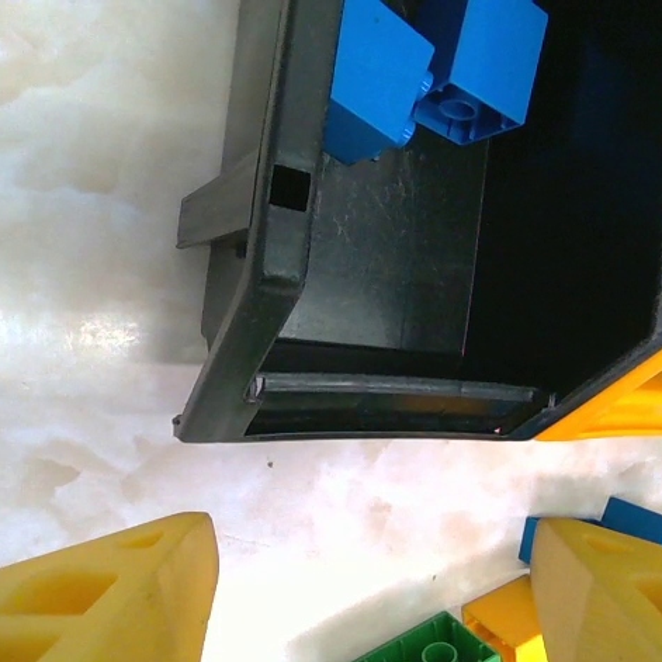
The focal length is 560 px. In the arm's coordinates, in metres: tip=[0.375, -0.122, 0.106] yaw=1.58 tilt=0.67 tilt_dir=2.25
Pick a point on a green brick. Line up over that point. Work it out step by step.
Green brick: pixel (440, 647)
Going straight down, the gripper lands at: (217, 437)
Gap right in the image ≈ 0.079 m
Gap up in the image ≈ -0.087 m
Image right, in the arm's axes = (cos(yaw), sin(yaw)) = (cos(1.58), sin(1.58)) = (-0.009, 1.000)
Image up, in the arm's axes = (-sin(yaw), cos(yaw)) = (-1.000, -0.009)
Move = gap right × image right + gap up × image up = 0.079 × (-0.009, 1.000) + (-0.087) × (-1.000, -0.009) = (0.086, 0.080) m
New position = tip + move = (0.375, -0.122) + (0.086, 0.080) = (0.461, -0.042) m
Distance to move = √(0.086² + 0.080²) = 0.117 m
Lined up to begin with (within 0.02 m)? 0.117 ≥ 0.02, so no
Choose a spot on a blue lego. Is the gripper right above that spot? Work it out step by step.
Blue lego: pixel (487, 41)
Going straight down, the gripper lands at: (217, 437)
Gap right in the image ≈ 0.071 m
Gap up in the image ≈ 0.121 m
Image right, in the arm's axes = (cos(yaw), sin(yaw)) = (cos(1.58), sin(1.58)) = (-0.009, 1.000)
Image up, in the arm's axes = (-sin(yaw), cos(yaw)) = (-1.000, -0.009)
Move = gap right × image right + gap up × image up = 0.071 × (-0.009, 1.000) + 0.121 × (-1.000, -0.009) = (-0.122, 0.070) m
New position = tip + move = (0.375, -0.122) + (-0.122, 0.070) = (0.253, -0.052) m
Distance to move = √((-0.122)² + 0.070²) = 0.141 m
Lined up (within 0.02 m)? 0.141 ≥ 0.02, so no
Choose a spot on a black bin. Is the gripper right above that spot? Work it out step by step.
Black bin: pixel (437, 288)
Going straight down, the gripper lands at: (217, 437)
Gap right in the image ≈ 0.080 m
Gap up in the image ≈ 0.047 m
Image right, in the arm's axes = (cos(yaw), sin(yaw)) = (cos(1.58), sin(1.58)) = (-0.009, 1.000)
Image up, in the arm's axes = (-sin(yaw), cos(yaw)) = (-1.000, -0.009)
Move = gap right × image right + gap up × image up = 0.080 × (-0.009, 1.000) + 0.047 × (-1.000, -0.009) = (-0.048, 0.080) m
New position = tip + move = (0.375, -0.122) + (-0.048, 0.080) = (0.327, -0.042) m
Distance to move = √((-0.048)² + 0.080²) = 0.093 m
Lined up (within 0.02 m)? 0.093 ≥ 0.02, so no
